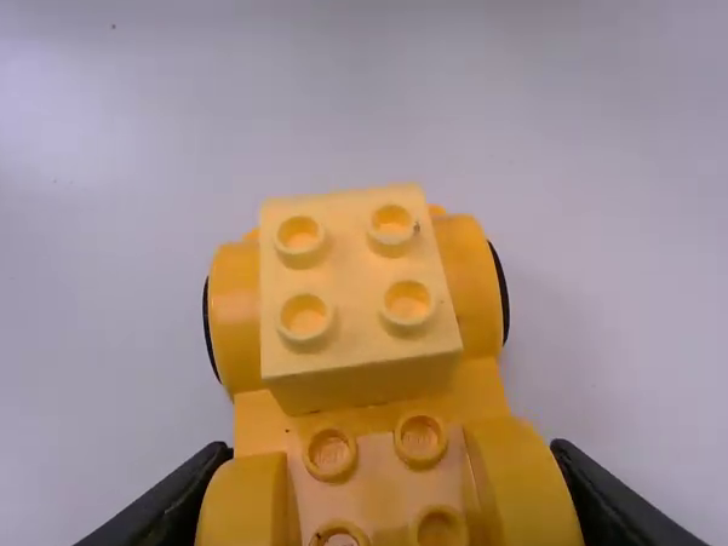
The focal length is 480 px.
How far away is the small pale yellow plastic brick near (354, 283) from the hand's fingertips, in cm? 4.0 cm.
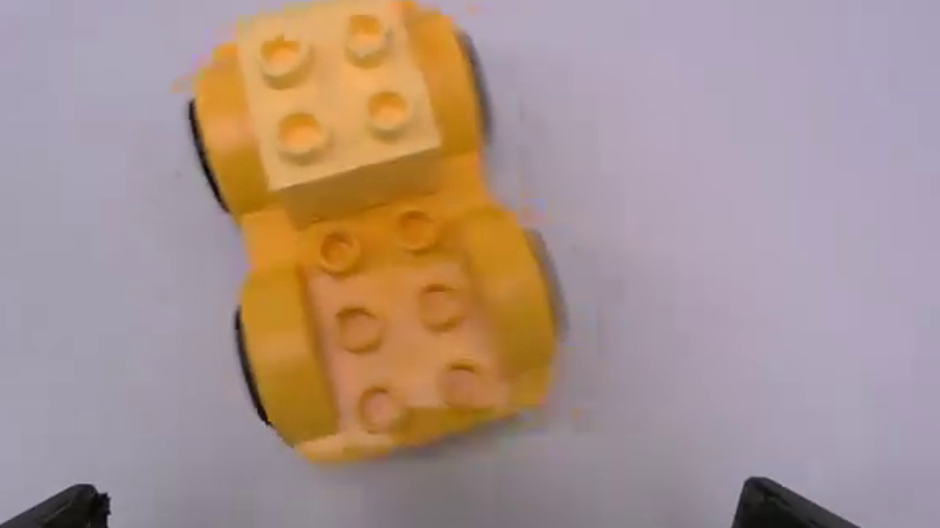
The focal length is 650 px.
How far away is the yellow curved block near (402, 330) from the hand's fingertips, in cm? 4.0 cm.
